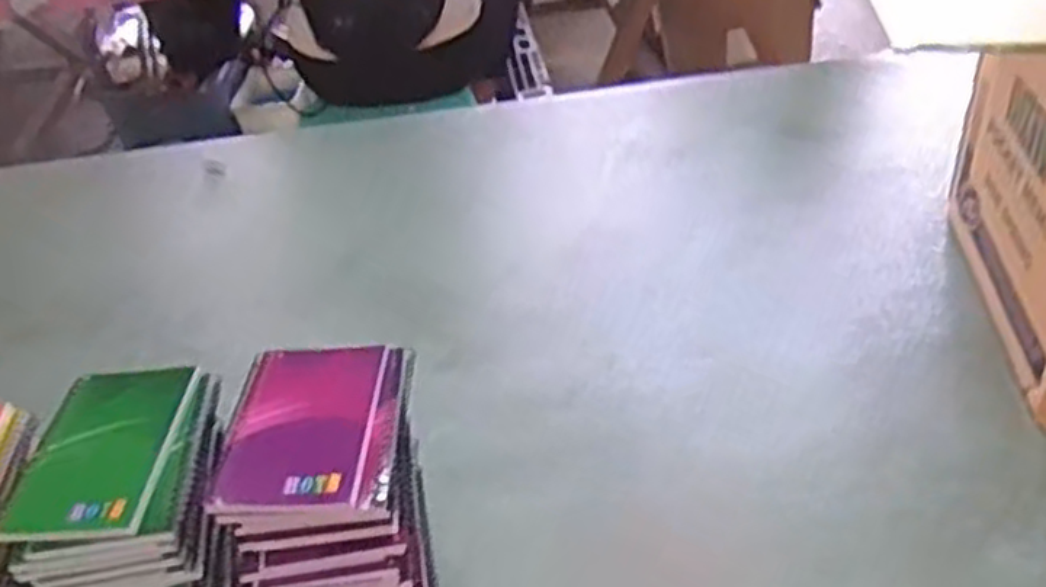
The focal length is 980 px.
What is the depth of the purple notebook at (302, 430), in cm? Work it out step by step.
Edges: (228, 430), (391, 430)
True size ≈ 9.3 cm
Size in the image = 391 − 228 = 163 px
Distance from the camera = focal length × true size / size in the image = 980 × 9.3 / 163 = 55.9 cm
